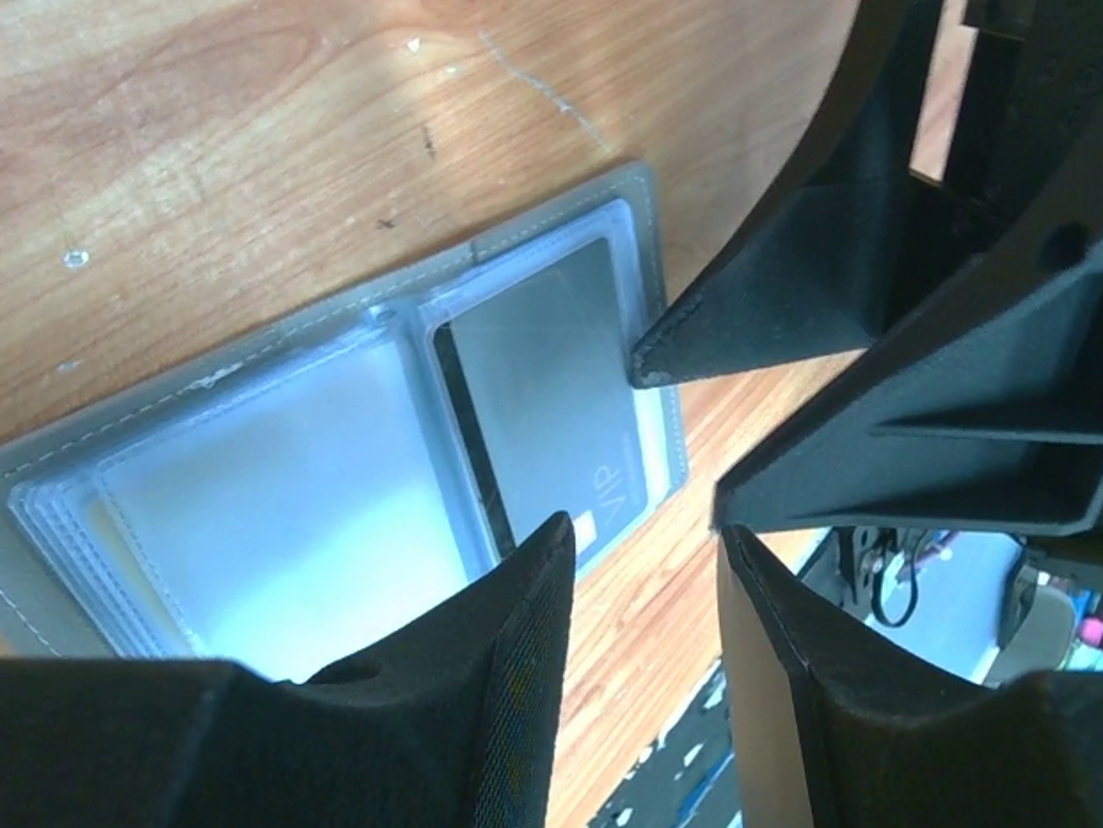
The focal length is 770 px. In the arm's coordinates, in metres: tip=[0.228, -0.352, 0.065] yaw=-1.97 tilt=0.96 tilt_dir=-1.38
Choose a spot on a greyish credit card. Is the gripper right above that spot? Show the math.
Greyish credit card: pixel (533, 345)
Where the gripper would land: (496, 461)
Error right in the image ~ 0.012 m
Error up in the image ~ 0.025 m
Image right, in the arm's axes = (cos(yaw), sin(yaw)) = (cos(-1.97), sin(-1.97)) = (-0.389, -0.921)
Image up, in the arm's axes = (-sin(yaw), cos(yaw)) = (0.921, -0.389)
Move = error right * image right + error up * image up = 0.012 * (-0.389, -0.921) + 0.025 * (0.921, -0.389) = (0.018, -0.021) m
Target = tip + move = (0.228, -0.352) + (0.018, -0.021) = (0.246, -0.373) m
Distance to move = sqrt(0.018**2 + (-0.021)**2) = 0.028 m
Lined up (within 0.02 m)? 0.028 >= 0.02, so no
